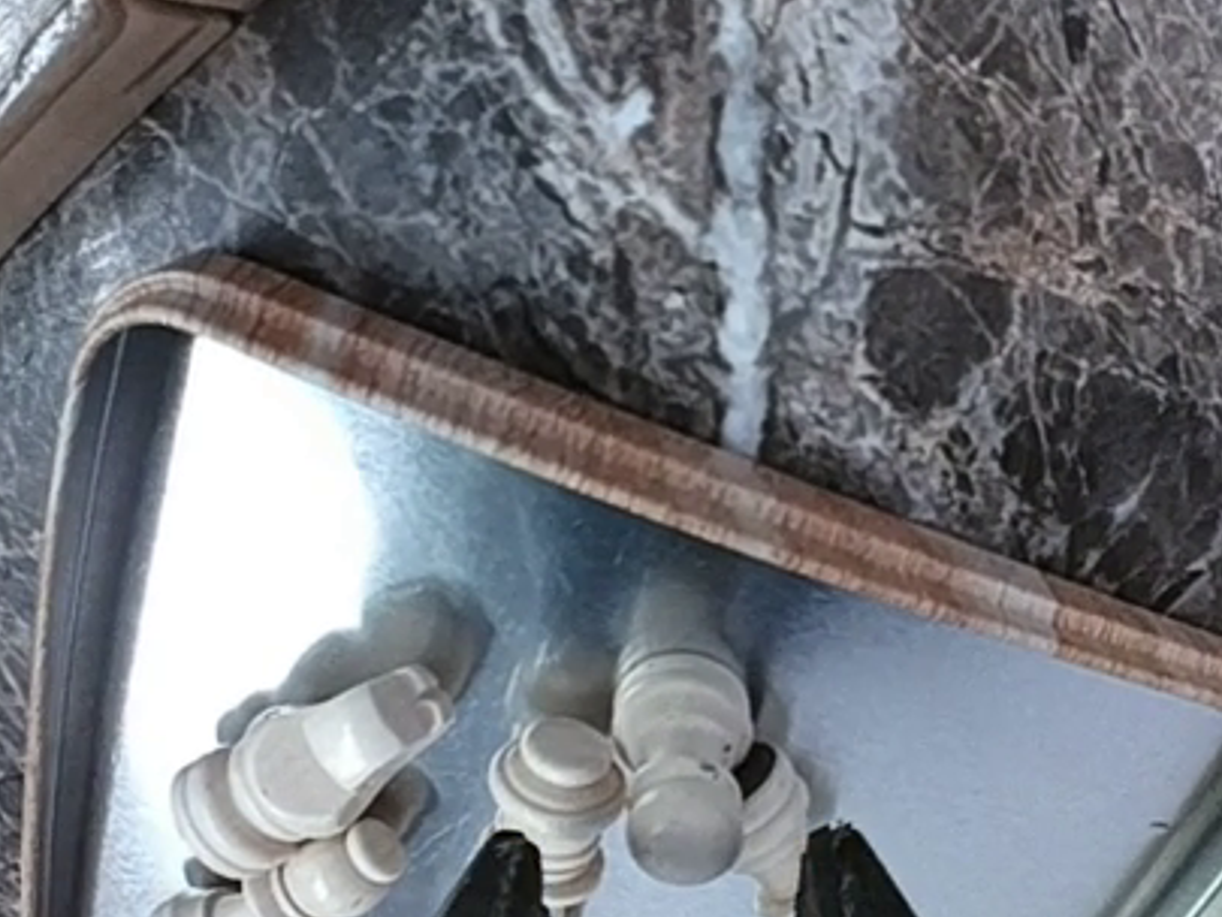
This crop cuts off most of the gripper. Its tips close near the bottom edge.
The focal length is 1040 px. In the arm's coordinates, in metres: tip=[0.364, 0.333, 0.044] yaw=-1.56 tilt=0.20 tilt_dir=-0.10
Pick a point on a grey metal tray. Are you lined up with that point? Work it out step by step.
Grey metal tray: pixel (270, 529)
Spot straight below the gripper: (673, 872)
Offset right in the picture ≈ -0.046 m
Offset up in the picture ≈ 0.026 m
Picture right, in the arm's axes = (cos(yaw), sin(yaw)) = (cos(-1.56), sin(-1.56)) = (0.011, -1.000)
Picture up, in the arm's axes = (-sin(yaw), cos(yaw)) = (1.000, 0.011)
Move = offset right · picture right + offset up · picture up = -0.046 · (0.011, -1.000) + 0.026 · (1.000, 0.011) = (0.025, 0.046) m
Target = tip + move = (0.364, 0.333) + (0.025, 0.046) = (0.389, 0.379) m
Distance to move = √(0.025² + 0.046²) = 0.052 m
Lined up (within 0.02 m)? 0.052 ≥ 0.02, so no
